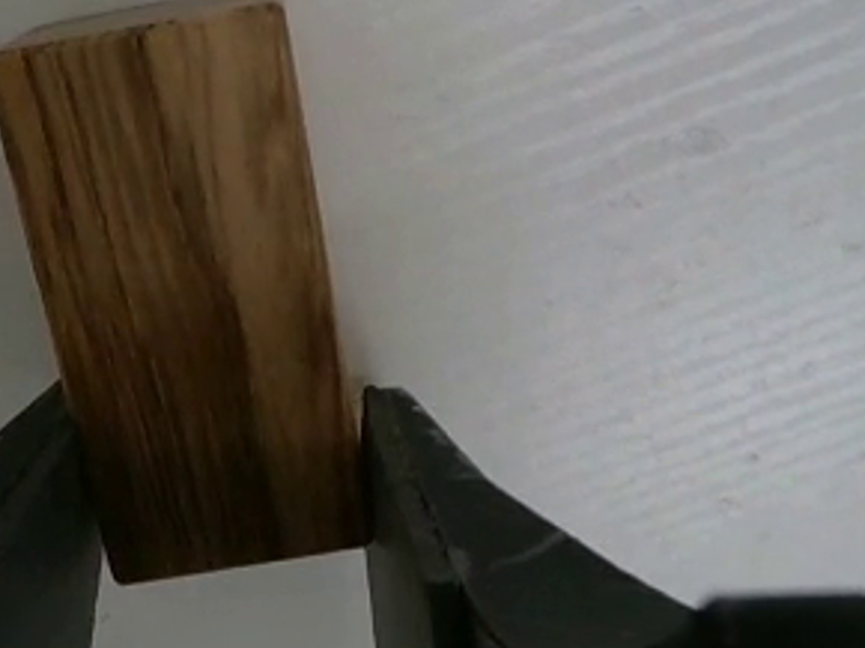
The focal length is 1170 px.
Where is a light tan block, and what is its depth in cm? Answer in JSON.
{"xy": [177, 264], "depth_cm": 11.7}
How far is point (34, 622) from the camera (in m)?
0.101
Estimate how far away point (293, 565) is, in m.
0.160
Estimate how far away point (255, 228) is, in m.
0.117
